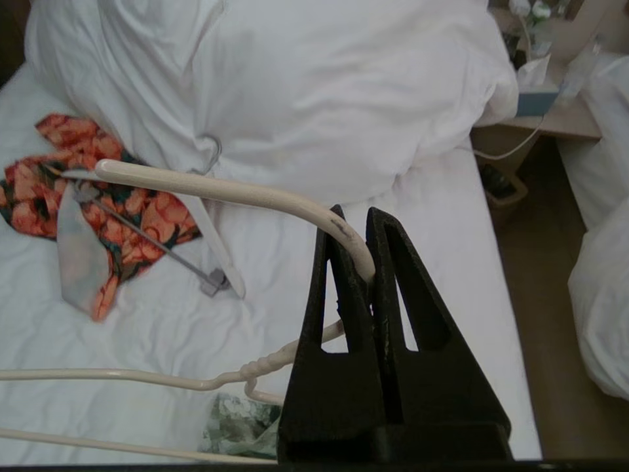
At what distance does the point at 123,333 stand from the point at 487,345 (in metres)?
0.63

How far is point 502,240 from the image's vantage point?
164.0 cm

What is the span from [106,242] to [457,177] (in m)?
0.77

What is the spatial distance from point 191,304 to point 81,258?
8.31 inches

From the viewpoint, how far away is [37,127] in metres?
0.93

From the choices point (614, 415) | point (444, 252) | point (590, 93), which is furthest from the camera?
point (590, 93)

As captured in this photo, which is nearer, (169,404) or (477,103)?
(169,404)

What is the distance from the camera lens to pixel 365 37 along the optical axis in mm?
789

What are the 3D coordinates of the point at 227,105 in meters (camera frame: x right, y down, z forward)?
(-0.160, -0.239, 0.781)

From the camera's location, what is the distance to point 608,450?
1.17 m

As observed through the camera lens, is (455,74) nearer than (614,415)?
Yes

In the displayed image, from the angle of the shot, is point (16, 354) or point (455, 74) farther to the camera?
point (455, 74)

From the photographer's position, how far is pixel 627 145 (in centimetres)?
118.2

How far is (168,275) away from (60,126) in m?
0.43

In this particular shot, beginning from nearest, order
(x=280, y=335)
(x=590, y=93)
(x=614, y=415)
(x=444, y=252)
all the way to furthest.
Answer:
(x=280, y=335) < (x=444, y=252) < (x=614, y=415) < (x=590, y=93)

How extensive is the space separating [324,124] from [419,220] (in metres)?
0.30

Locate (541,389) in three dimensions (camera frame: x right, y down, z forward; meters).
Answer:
(0.697, 0.469, 1.269)

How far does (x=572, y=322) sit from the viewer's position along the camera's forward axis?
1.42 metres

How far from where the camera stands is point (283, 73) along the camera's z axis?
2.449 ft

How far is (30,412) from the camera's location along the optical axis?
627mm

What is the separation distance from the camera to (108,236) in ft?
2.56

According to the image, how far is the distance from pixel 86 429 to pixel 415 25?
35.72 inches

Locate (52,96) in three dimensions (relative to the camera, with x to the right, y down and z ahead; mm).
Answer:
(-623, -333, 1022)
